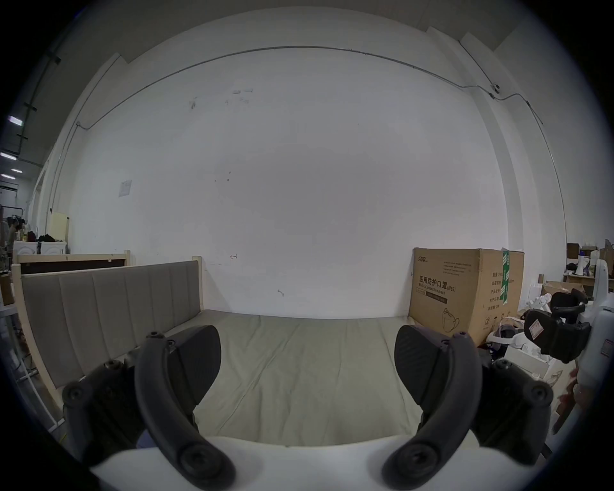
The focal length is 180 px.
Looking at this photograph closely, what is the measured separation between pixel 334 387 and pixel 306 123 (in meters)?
1.580

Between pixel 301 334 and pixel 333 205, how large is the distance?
823 millimetres

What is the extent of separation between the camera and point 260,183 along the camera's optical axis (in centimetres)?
118.1

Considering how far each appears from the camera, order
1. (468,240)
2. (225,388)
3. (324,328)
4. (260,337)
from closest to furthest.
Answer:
(225,388)
(260,337)
(324,328)
(468,240)

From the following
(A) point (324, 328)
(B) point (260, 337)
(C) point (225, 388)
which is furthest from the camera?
(A) point (324, 328)

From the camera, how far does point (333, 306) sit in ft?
3.829

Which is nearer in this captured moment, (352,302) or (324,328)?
(324,328)

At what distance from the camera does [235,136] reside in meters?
1.188

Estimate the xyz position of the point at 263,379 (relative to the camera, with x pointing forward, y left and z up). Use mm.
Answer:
(510, 150, -462)

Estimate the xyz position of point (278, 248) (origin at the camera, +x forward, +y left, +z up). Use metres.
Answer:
(1.173, 0.190, -0.013)

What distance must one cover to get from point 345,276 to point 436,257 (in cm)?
59.4

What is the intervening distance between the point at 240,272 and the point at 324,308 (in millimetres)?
612

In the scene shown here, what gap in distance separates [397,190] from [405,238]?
0.353m

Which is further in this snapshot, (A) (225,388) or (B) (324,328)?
(B) (324,328)

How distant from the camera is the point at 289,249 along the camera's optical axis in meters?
1.173

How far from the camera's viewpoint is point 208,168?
46.58 inches

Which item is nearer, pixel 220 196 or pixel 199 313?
pixel 199 313

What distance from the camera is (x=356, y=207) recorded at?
118.0 centimetres

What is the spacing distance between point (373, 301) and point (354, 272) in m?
0.260

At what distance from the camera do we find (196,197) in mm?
1179

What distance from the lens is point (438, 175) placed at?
1.176m

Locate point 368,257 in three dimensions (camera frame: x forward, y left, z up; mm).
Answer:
(1175, -411, -78)

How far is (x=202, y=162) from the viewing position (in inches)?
46.63
